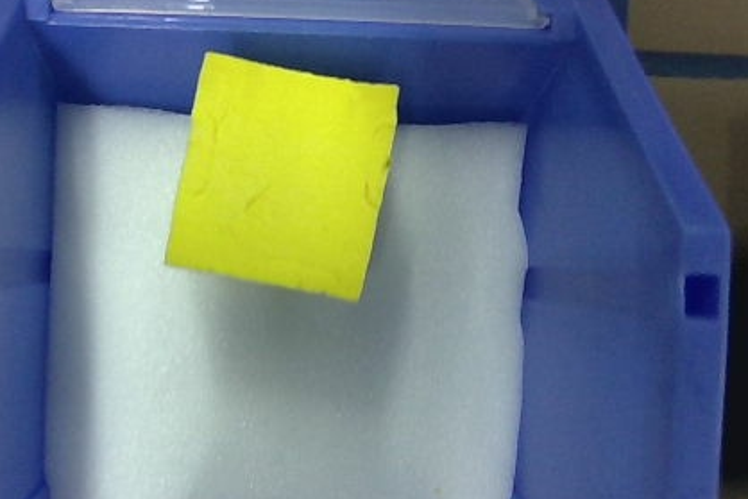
Which horizontal direction does the yellow block at [290, 145] take toward the bin at [627, 235] in this image, right or left?
right
Would you say the yellow block at [290, 145] is narrower than 4 cm? Yes or no?
no
Considering only the image's vertical axis, to reach the bin at [627, 235], which way does the yellow block at [290, 145] need to move?
down
